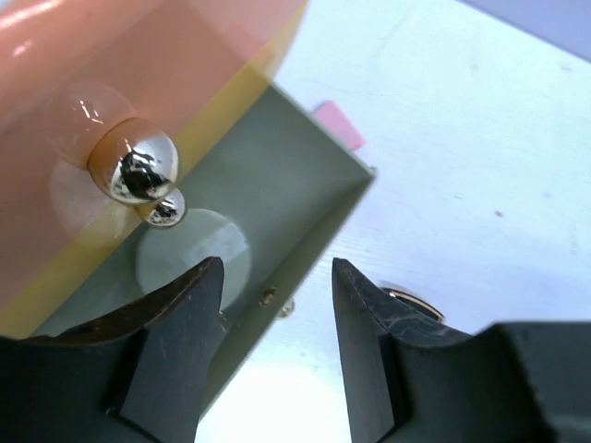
From where the picture was taken, the green drawer at pixel (305, 198) is about 26.7 cm away.
Of pixel (149, 341) and pixel (214, 197), the one in front from the camera's view is pixel (149, 341).
Between pixel (458, 45) and the gold knob at pixel (139, 171), the greater distance from the camera belongs to pixel (458, 45).
The green drawer at pixel (305, 198) lies at a distance from the gold knob at pixel (139, 171) of about 18.1 cm.
Depth comparison of pixel (134, 339) and pixel (508, 85): the farther is pixel (508, 85).
